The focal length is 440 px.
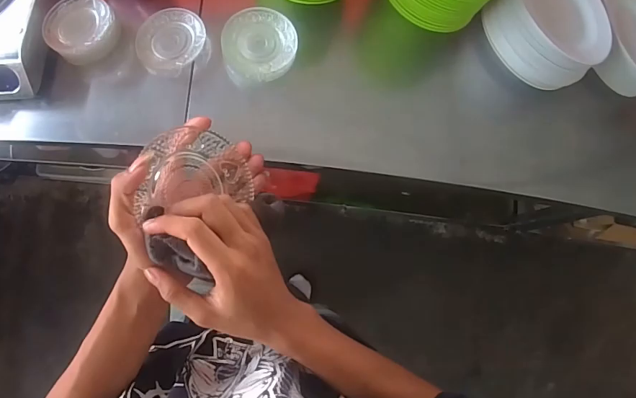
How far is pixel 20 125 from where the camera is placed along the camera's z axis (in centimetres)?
65.2

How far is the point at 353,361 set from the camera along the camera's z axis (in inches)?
14.81

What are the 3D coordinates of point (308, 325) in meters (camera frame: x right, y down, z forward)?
(-0.006, 0.109, 0.372)

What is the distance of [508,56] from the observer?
72.5 cm

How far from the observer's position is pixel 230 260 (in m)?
0.318

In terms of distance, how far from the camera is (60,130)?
26.13 inches

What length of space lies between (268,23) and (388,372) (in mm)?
546

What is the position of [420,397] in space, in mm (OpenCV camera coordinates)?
(110, 188, 395)

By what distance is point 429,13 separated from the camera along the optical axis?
0.662 m

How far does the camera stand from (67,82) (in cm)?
67.0

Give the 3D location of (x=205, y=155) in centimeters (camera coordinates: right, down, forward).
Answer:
(-10.2, -4.0, 39.4)

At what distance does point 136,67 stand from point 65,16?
0.524 ft

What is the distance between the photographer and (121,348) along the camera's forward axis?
0.341 m

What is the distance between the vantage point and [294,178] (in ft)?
4.377
